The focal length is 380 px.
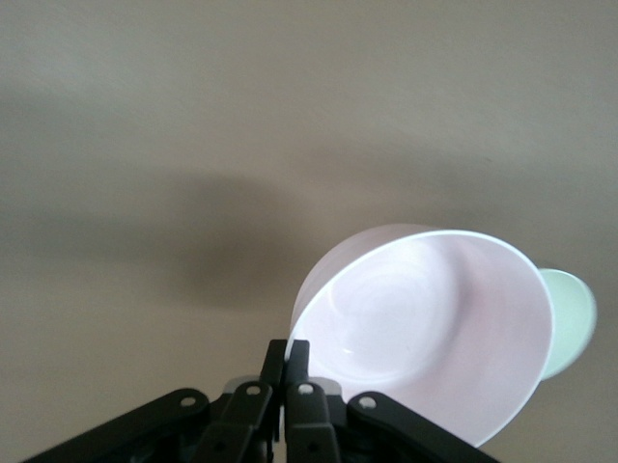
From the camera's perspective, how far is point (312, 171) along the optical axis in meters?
0.31

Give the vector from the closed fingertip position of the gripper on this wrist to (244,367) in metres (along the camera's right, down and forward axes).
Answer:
(-0.053, 0.063, 0.189)

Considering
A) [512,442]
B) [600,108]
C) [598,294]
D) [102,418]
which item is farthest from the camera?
[512,442]

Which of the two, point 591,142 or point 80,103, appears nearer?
point 80,103

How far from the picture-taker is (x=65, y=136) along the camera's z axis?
0.28 m

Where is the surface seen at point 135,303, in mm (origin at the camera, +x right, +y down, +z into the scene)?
(-154, 59, 325)

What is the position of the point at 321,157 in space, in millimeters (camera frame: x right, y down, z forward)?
(7, -65, 310)

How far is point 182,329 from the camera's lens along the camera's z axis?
1.103 feet

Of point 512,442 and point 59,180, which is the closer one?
point 59,180

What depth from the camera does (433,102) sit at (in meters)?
0.31

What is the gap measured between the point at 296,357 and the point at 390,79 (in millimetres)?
242

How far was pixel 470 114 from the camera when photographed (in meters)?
0.32

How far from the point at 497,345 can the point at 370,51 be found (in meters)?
0.23

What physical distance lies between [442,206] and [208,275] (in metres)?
0.22

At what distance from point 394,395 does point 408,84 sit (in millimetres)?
235

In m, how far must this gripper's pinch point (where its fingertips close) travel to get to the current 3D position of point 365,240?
0.07

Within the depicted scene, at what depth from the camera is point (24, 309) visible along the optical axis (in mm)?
315

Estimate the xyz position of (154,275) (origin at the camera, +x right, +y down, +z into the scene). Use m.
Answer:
(-0.136, 0.034, 0.320)

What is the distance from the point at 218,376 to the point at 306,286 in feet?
0.73

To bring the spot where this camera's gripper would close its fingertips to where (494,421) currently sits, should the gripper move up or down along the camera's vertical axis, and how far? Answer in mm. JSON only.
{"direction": "down", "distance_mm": 23}

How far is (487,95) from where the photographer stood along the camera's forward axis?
0.31m

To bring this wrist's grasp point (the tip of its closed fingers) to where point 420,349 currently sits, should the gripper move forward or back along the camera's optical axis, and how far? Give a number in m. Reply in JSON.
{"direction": "forward", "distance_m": 0.041}

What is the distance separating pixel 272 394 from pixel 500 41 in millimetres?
323

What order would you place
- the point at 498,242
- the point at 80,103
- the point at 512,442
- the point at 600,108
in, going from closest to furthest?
the point at 498,242
the point at 80,103
the point at 600,108
the point at 512,442

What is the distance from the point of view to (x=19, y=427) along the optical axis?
0.34 m

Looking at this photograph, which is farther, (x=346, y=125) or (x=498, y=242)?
(x=346, y=125)

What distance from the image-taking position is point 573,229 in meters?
0.36
